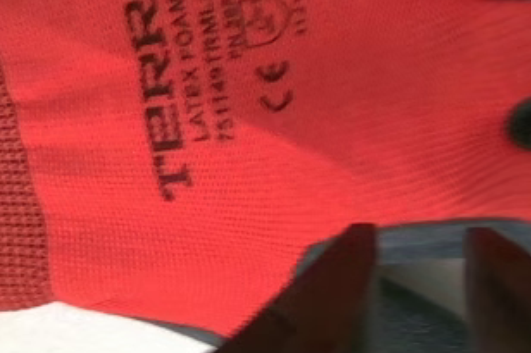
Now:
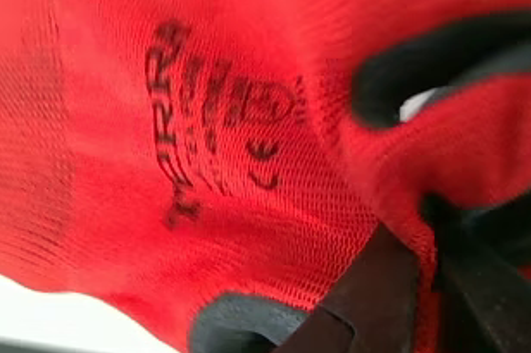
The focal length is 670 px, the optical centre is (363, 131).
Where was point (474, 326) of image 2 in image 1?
on the gripper
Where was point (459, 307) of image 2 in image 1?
on the gripper
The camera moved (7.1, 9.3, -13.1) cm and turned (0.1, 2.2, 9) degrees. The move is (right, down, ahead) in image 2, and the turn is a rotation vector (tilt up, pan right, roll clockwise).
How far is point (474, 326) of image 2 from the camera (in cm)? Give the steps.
Match in image 1: it moves with the camera, so can't triangulate
Depth ≈ 7.3 cm
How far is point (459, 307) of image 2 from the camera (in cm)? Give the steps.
Match in image 1: it moves with the camera, so can't triangulate
Depth ≈ 7.9 cm
